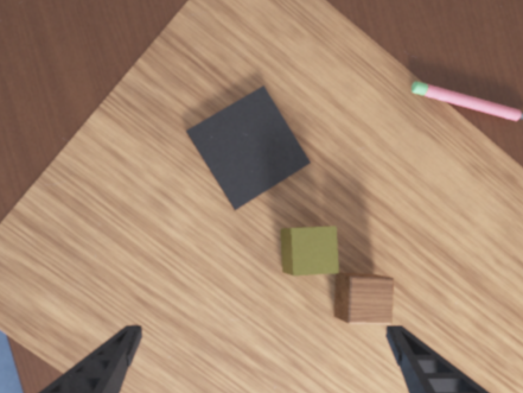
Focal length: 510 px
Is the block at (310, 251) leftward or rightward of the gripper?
right
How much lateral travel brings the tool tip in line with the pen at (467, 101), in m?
0.194 metres right
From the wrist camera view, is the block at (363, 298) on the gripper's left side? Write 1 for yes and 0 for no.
0
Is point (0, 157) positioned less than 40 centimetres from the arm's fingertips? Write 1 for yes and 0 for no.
1
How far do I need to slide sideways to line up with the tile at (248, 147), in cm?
1.3 centimetres left
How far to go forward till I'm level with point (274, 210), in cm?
about 27.4 centimetres
